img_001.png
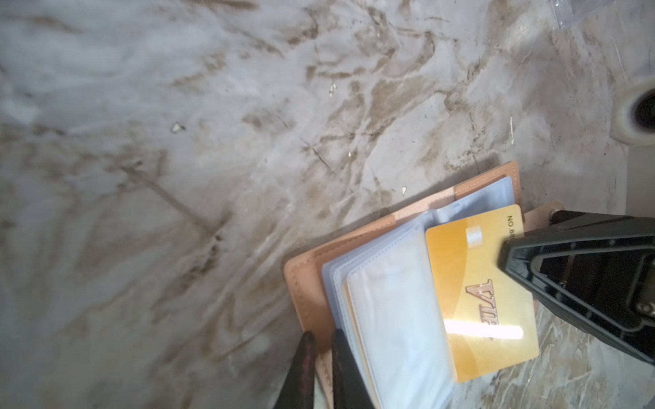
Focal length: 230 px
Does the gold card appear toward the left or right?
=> right
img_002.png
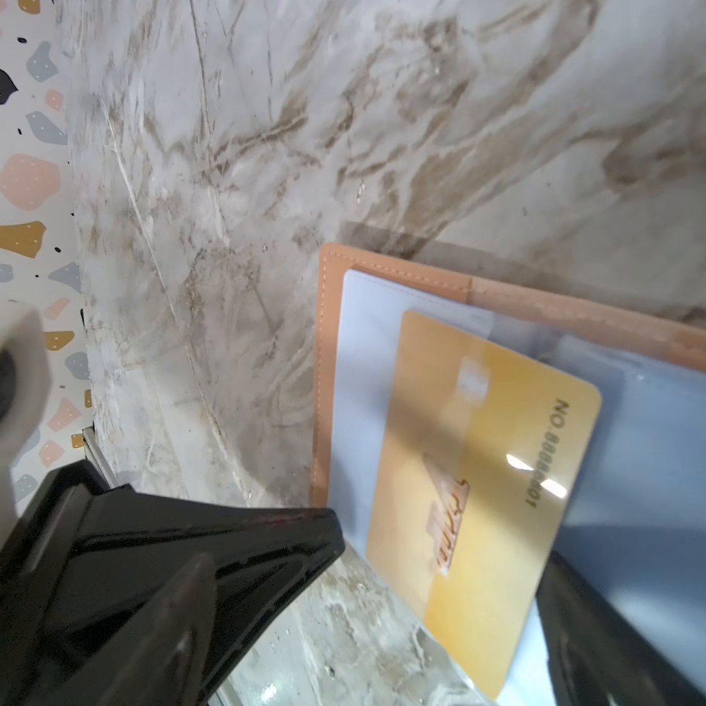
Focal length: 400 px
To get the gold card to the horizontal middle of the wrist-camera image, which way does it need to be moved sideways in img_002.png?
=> left
